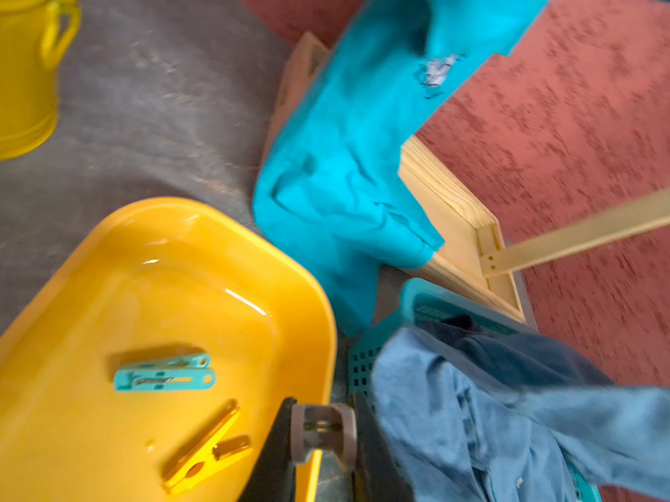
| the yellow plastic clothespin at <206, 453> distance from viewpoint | 7.0 inches. |
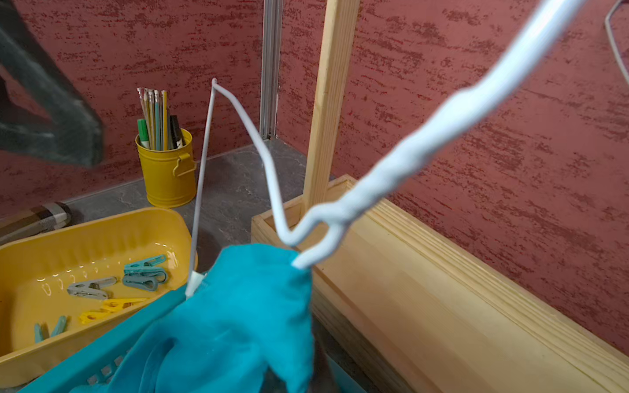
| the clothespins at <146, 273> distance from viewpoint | 16.4 inches. |
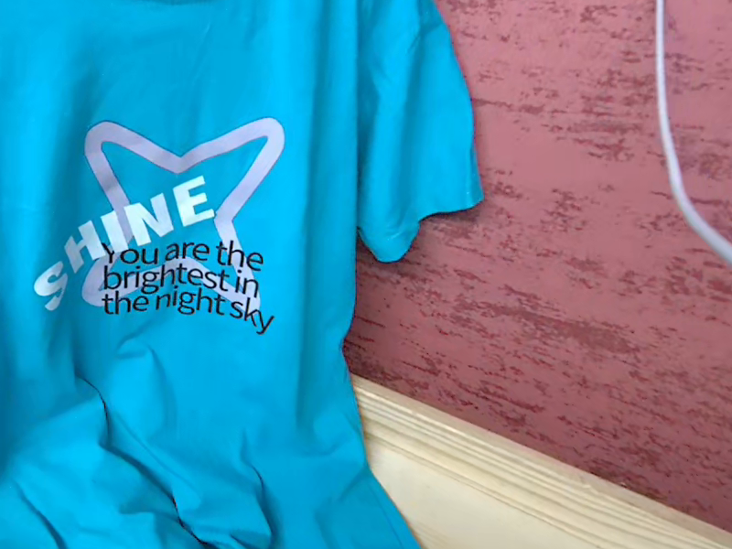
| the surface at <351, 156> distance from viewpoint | 17.7 inches. |
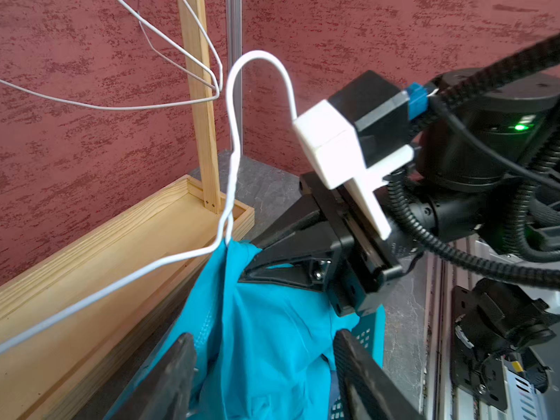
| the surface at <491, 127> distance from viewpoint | 5.6 inches. |
